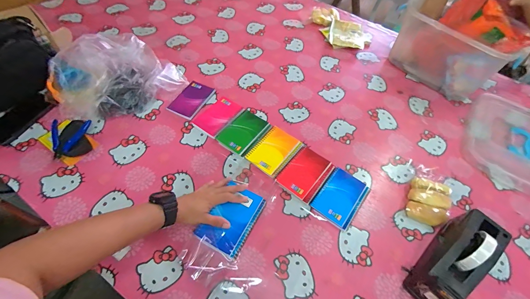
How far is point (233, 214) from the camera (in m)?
0.504
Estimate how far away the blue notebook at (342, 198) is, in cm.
60.1
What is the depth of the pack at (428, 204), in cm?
59.5
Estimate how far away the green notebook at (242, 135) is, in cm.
68.5
